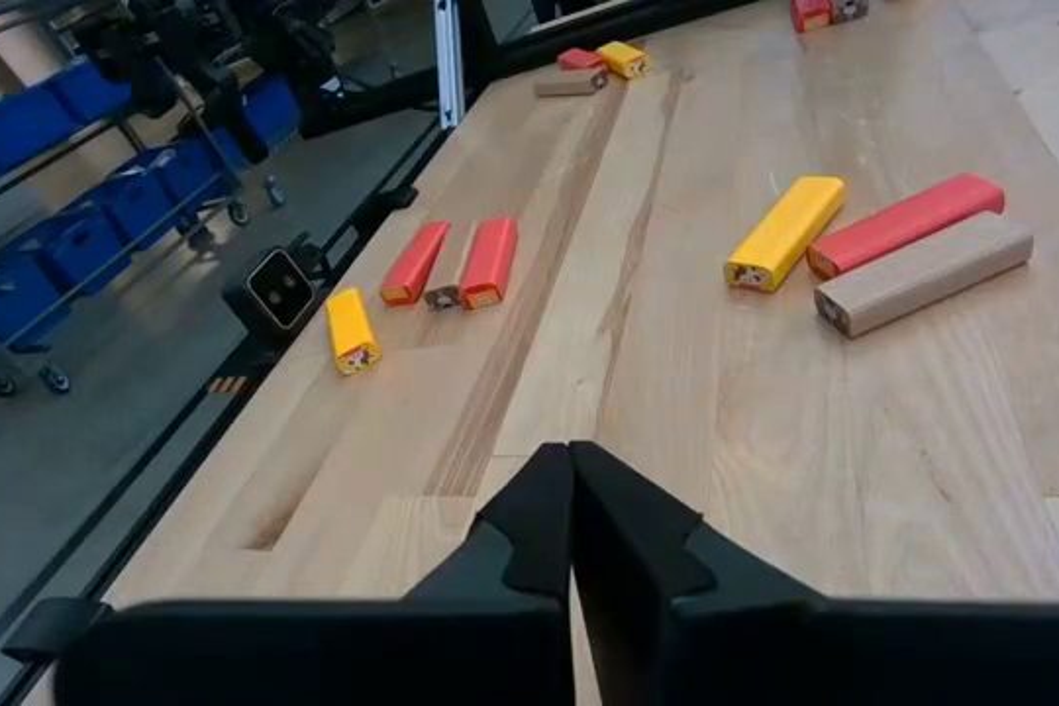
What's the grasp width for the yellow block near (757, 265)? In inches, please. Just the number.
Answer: 0.9
